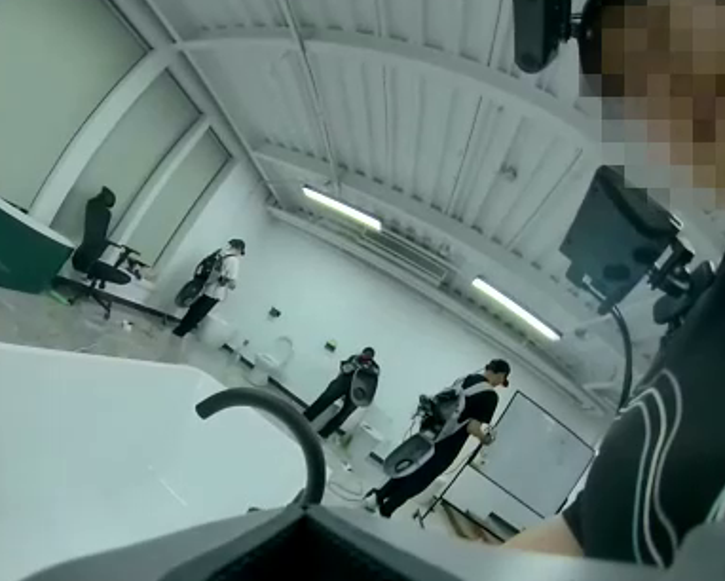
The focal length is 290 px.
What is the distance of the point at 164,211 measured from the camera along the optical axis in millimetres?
3011

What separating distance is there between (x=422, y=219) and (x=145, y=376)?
287.0 centimetres

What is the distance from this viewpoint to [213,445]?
86.0cm

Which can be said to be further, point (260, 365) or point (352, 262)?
point (352, 262)

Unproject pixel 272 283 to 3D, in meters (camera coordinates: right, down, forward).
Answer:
(-1.408, -0.139, 4.426)

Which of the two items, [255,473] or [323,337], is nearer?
[255,473]

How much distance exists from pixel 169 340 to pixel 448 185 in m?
3.278

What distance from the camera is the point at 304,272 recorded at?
4.459m

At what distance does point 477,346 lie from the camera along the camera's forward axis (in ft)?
13.141

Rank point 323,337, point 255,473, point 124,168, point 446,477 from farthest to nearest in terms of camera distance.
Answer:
1. point 323,337
2. point 446,477
3. point 124,168
4. point 255,473

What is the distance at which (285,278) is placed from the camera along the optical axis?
175.04 inches

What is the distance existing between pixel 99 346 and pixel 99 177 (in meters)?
1.780

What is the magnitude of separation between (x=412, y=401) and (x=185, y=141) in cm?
432.2

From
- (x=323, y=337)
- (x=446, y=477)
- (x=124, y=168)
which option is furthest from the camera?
(x=323, y=337)

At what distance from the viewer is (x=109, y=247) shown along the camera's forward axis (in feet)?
7.691

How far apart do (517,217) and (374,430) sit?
3052 mm

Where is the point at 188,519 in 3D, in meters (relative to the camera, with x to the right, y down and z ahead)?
(-0.588, 0.778, 0.659)

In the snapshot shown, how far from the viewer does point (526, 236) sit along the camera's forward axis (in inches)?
102.52

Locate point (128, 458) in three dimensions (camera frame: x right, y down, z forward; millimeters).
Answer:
(-768, 523, 629)

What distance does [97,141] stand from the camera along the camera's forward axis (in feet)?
6.267

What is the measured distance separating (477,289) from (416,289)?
821 millimetres

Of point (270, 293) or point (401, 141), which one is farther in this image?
point (270, 293)

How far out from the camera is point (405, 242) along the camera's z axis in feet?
12.003
